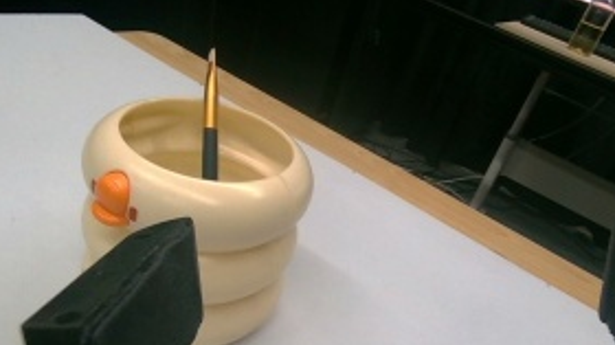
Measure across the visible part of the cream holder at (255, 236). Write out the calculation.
Physical size ≈ 9.3 cm
Edges: (89, 188), (290, 252)
Size in pixels = √((290 − 89)² + (252 − 188)²) = 211 px
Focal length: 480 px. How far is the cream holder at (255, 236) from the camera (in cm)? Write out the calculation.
Distance = focal length × physical size ÷ size in pixels = 480 × 9.3 ÷ 211 = 21.2 cm
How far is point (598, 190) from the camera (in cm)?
165.3
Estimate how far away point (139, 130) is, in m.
0.242
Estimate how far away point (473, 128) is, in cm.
214.1
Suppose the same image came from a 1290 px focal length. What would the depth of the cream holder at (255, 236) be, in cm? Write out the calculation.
Distance = focal length × physical size ÷ size in pixels = 1290 × 9.3 ÷ 211 = 56.9 cm
